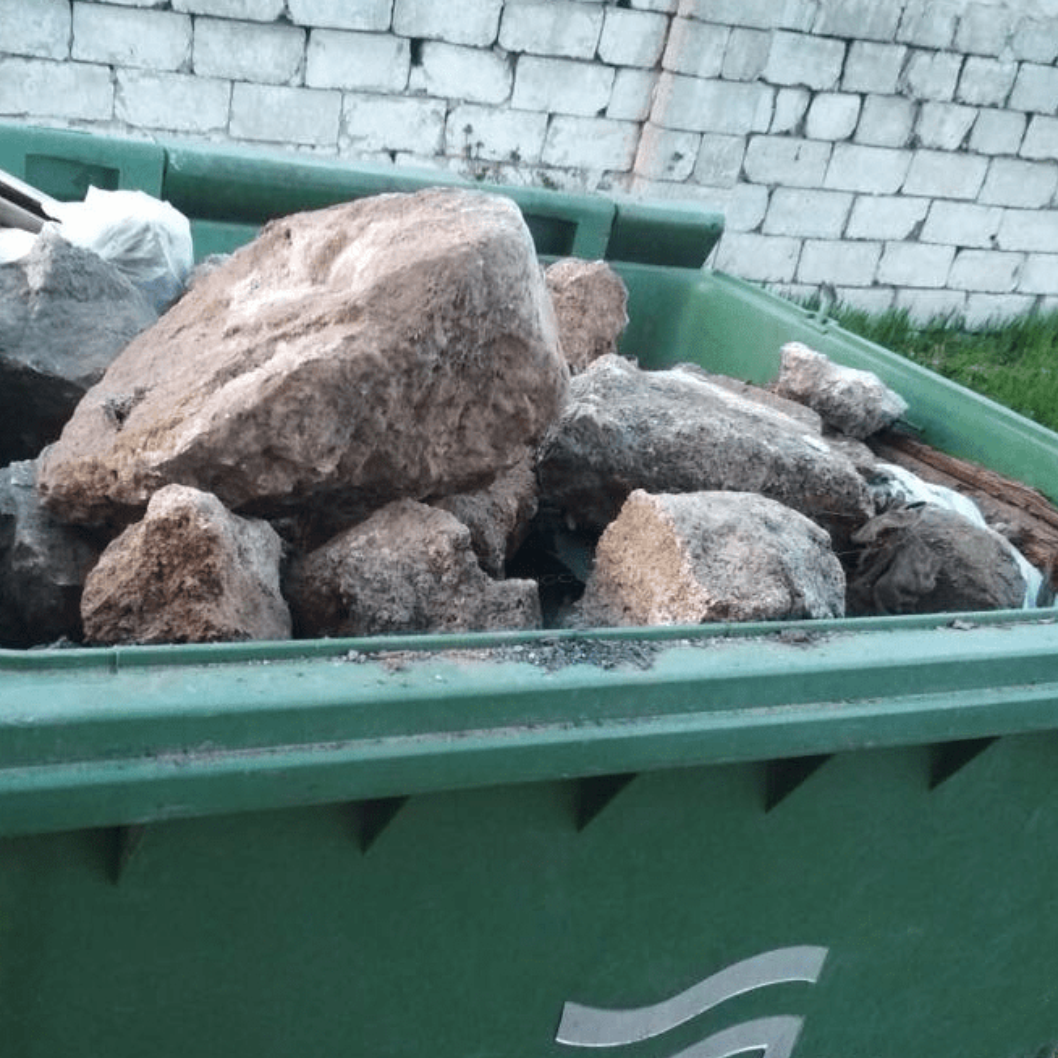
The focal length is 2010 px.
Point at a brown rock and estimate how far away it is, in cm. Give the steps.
Pixel: (330, 369)
Endpoints: (44, 466), (549, 296)
Apparent size = sqrt((549 - 44)**2 + (466 - 296)**2) = 533 px
Physical size ~ 53.8 cm
Depth = focal length * physical size / apparent size = 2010 * 53.8 / 533 = 202.9 cm
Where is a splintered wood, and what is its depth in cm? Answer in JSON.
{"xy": [1037, 529], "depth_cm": 243.0}
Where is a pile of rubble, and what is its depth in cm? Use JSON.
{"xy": [410, 448], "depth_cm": 205.5}
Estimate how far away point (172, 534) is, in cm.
184.4
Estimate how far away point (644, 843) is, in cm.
187.1
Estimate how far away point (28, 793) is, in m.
1.570
